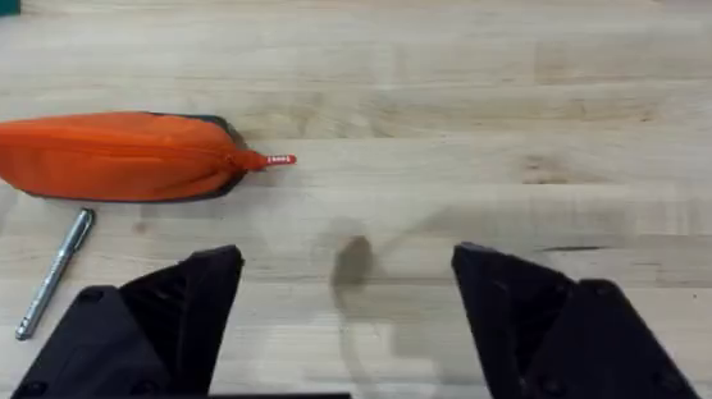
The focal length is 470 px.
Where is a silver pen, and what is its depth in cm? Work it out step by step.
Pixel: (80, 228)
Edge pixels: (19, 339), (90, 210)
Apparent span = √((90 - 19)² + (339 - 210)²) = 147 px
Real span ≈ 14.3 cm
Depth = focal length × real span / apparent span = 470 × 14.3 / 147 = 45.7 cm
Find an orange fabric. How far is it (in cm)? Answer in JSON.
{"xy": [114, 155], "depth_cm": 36.7}
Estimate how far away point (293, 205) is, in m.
0.44
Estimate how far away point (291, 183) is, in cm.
44.3
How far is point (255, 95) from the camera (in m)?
0.45
